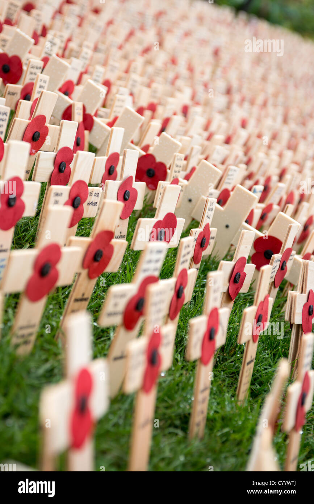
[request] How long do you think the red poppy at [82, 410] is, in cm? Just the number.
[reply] 5.5
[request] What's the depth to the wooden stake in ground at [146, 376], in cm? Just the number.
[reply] 58.9
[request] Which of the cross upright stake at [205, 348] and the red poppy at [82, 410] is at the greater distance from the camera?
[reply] cross upright stake
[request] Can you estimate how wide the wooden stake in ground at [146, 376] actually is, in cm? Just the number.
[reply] 2.4
